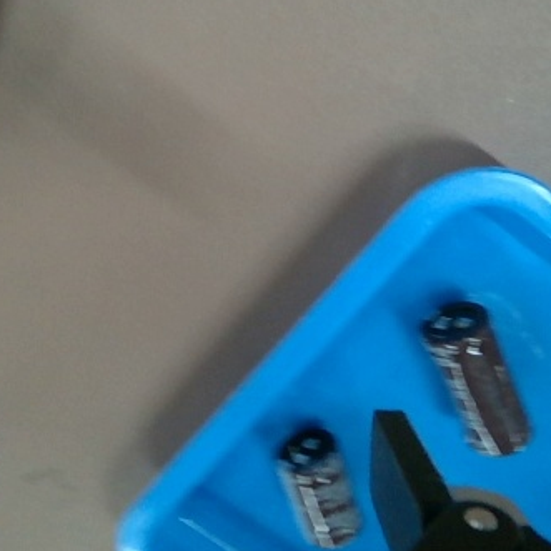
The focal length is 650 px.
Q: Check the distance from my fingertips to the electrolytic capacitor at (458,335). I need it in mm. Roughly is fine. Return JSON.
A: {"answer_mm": 143}
